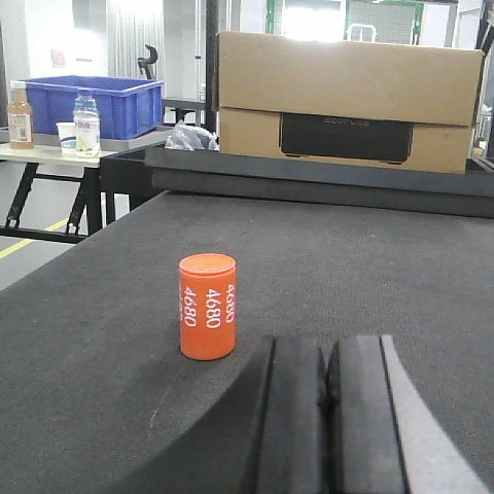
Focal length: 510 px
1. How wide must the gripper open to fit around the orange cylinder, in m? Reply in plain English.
Around 0.044 meters, I'd say.
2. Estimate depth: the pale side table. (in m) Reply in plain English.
Close to 1.420 meters.
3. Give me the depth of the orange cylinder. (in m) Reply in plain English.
0.408 meters from the camera.
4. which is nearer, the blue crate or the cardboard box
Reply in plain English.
the cardboard box
